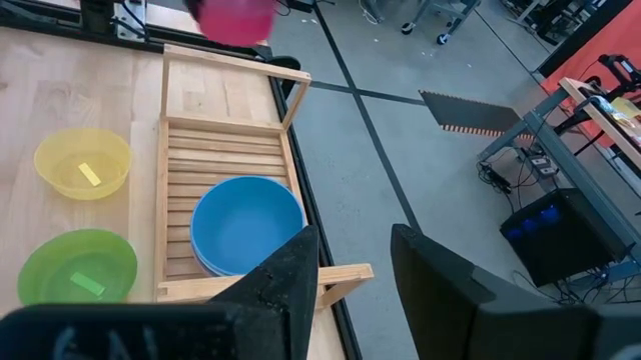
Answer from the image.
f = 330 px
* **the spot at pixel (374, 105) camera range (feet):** 8.4
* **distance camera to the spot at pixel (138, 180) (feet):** 1.8
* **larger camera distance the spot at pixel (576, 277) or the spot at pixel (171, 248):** spot at pixel (576, 277)
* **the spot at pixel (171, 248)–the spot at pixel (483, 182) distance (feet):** 8.4
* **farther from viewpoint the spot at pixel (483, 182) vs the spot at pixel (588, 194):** spot at pixel (483, 182)
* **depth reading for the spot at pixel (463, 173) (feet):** 8.2
